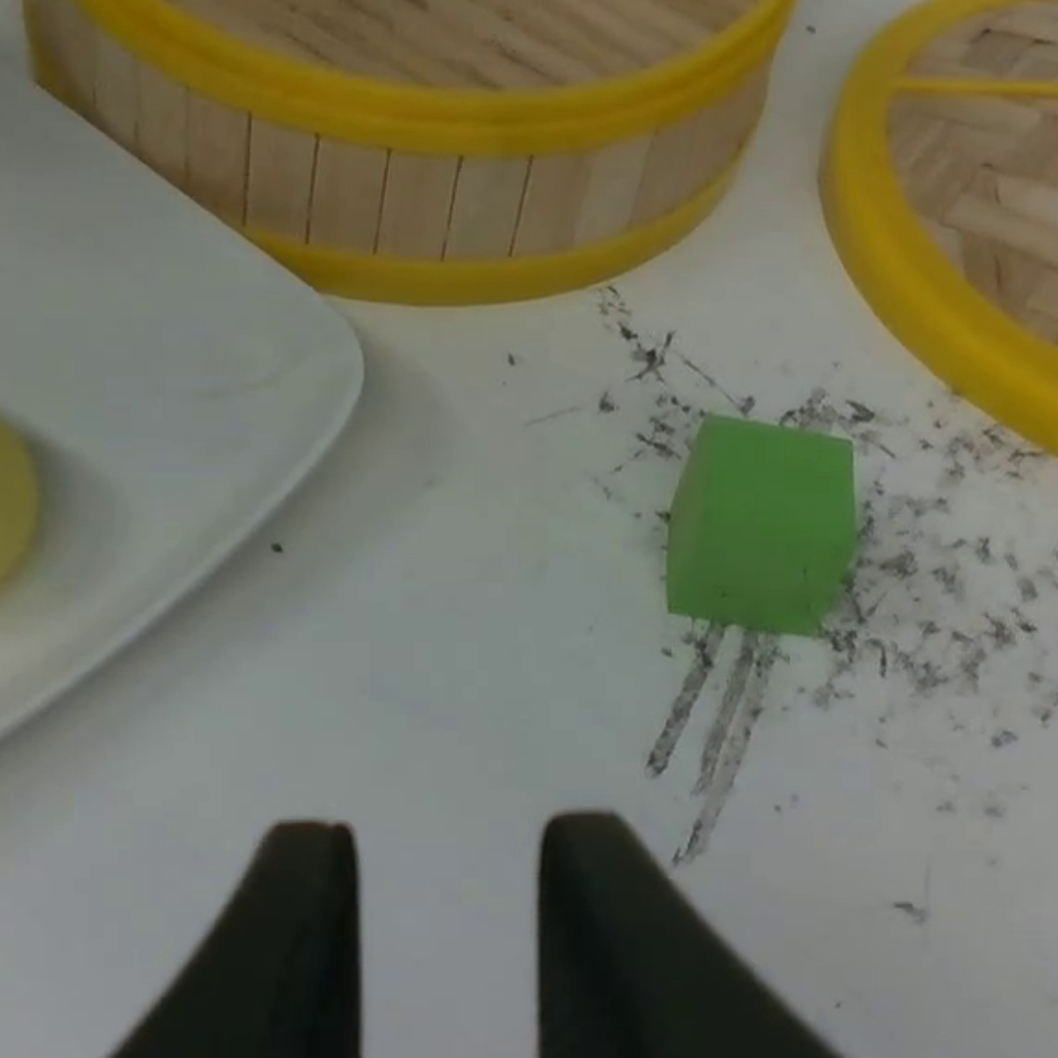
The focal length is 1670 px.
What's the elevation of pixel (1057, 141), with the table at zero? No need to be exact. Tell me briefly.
It's 30 mm up.
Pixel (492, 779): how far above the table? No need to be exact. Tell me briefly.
It's 0 mm up.
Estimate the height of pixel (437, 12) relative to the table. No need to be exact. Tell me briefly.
It's 27 mm up.
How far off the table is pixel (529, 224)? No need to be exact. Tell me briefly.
It's 26 mm up.
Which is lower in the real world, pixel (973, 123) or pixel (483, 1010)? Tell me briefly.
It's pixel (483, 1010).
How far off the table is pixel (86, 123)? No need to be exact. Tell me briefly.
Its height is 21 mm.
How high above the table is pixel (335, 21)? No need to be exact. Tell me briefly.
Its height is 27 mm.
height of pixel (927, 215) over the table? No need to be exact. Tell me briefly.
Its height is 20 mm.
